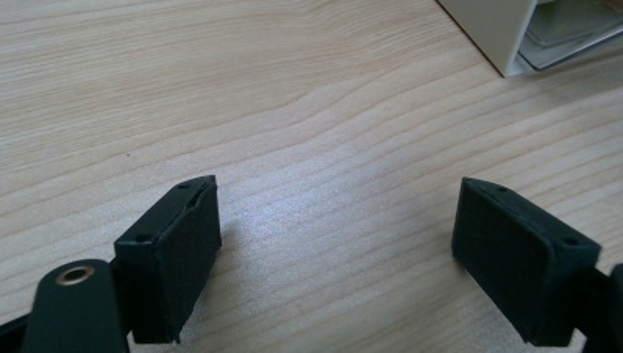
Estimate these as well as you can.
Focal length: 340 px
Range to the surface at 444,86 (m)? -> That's 0.139 m.
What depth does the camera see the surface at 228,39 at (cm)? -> Close to 15.0 cm.
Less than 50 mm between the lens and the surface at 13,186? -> No
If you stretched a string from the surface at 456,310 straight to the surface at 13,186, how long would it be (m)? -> Roughly 0.148 m in a straight line.
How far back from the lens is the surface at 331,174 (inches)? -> I'd estimate 4.7 in.
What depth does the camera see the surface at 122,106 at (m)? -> Estimated at 0.130 m.
